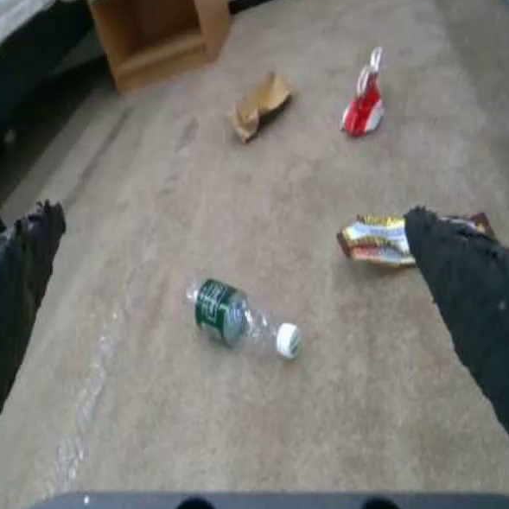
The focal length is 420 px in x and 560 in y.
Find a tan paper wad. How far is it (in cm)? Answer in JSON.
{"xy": [259, 105], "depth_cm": 99.6}
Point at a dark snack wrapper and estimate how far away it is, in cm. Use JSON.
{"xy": [378, 239], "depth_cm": 58.5}
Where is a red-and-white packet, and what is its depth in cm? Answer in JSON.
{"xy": [365, 103], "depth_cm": 85.5}
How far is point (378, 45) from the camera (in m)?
1.073
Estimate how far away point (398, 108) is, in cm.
84.9
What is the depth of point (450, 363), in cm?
47.1
